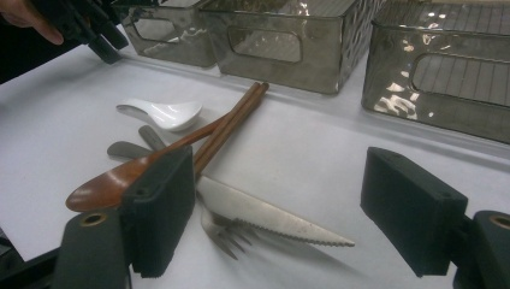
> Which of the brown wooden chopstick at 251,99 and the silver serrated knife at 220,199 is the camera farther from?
It's the brown wooden chopstick.
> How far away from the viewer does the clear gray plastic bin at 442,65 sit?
Somewhere near 0.224 m.
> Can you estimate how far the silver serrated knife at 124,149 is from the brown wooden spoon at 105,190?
0.072 m or so.
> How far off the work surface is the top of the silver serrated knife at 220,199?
Its top is 0.020 m up.
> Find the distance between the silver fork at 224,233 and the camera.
It's roughly 0.173 m from the lens.
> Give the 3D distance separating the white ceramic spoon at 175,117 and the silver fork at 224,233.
I get 0.134 m.
